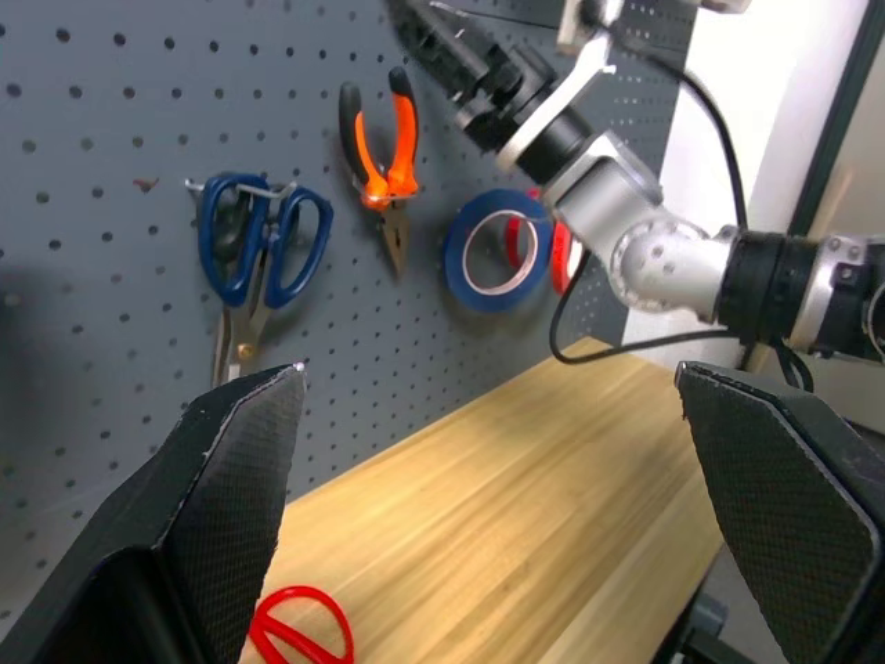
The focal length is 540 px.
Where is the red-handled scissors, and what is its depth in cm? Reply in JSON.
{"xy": [266, 625], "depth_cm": 36.0}
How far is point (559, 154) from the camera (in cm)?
31.9
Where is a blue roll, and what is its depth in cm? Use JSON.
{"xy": [502, 201], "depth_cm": 46.8}
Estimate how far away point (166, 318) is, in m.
0.326
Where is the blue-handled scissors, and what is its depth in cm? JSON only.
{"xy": [244, 245], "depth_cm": 31.2}
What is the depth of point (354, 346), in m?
0.450
